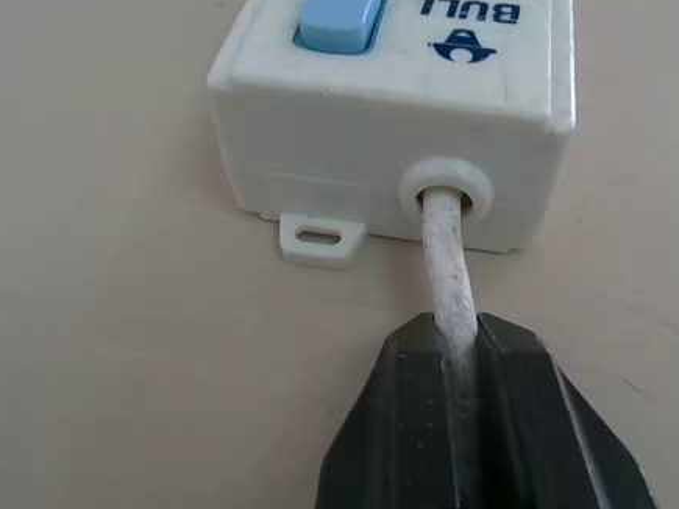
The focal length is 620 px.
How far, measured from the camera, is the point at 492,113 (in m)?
0.10

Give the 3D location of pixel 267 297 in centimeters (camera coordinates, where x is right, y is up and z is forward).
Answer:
(-1.3, -0.8, 11.5)

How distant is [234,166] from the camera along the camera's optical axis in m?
0.11

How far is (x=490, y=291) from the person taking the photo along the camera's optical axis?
113 mm

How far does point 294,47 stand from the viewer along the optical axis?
105mm

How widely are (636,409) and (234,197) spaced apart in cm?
8.6

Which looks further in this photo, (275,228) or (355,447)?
(275,228)

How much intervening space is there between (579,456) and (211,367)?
0.07 m

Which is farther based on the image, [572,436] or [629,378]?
[629,378]

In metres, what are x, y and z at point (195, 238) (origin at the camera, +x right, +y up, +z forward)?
(-0.028, 0.003, 0.124)

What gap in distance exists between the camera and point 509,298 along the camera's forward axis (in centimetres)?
11.1

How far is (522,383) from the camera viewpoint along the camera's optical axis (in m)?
0.07

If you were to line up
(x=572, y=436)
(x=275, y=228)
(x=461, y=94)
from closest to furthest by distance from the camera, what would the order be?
(x=572, y=436), (x=461, y=94), (x=275, y=228)

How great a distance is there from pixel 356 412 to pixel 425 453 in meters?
0.01

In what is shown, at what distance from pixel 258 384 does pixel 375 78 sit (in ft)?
0.18

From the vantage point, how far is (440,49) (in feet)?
0.34

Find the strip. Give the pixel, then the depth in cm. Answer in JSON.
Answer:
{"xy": [411, 97], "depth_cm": 9.7}

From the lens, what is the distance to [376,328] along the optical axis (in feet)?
0.36
